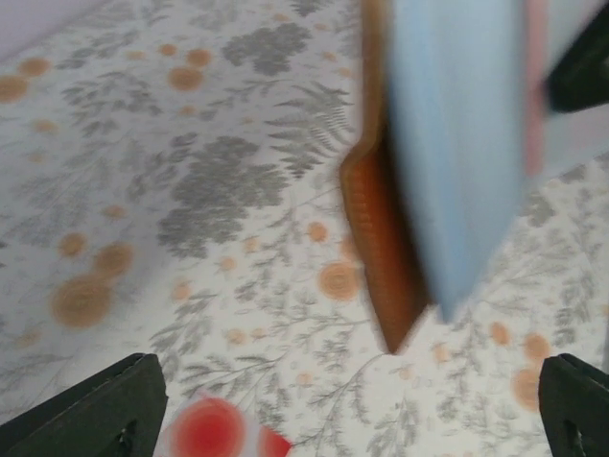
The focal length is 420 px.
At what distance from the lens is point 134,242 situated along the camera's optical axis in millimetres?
394

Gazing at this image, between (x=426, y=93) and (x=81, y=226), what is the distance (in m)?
0.388

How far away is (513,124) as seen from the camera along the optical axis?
0.379 ft

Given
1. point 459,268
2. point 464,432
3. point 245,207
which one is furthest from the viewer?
point 245,207

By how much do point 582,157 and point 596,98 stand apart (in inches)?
1.01

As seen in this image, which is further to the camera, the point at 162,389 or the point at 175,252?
the point at 175,252

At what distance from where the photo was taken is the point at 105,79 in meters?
0.489

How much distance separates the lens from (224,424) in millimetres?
324

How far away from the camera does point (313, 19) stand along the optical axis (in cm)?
59.1

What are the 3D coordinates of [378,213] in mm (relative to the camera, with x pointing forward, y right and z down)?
(88, 16, -3)

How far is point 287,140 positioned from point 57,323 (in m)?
0.278

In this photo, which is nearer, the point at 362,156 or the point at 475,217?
the point at 362,156

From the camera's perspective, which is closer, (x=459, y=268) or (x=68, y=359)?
(x=459, y=268)

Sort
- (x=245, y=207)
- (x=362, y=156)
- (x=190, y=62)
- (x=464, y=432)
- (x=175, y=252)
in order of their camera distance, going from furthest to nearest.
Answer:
1. (x=190, y=62)
2. (x=245, y=207)
3. (x=175, y=252)
4. (x=464, y=432)
5. (x=362, y=156)

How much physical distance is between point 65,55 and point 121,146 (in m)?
0.153

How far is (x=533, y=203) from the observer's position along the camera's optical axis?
46.8cm

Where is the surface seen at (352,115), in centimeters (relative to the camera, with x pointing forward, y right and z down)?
(50.5, 6.0, -13.8)

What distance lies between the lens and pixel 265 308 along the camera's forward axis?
0.374 metres

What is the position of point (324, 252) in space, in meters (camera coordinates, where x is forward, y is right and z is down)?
(0.408, 0.021, 0.023)

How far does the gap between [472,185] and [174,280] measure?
322mm

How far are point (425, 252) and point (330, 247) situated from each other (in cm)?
31.2

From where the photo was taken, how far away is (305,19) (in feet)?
1.930

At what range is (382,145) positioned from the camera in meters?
0.083
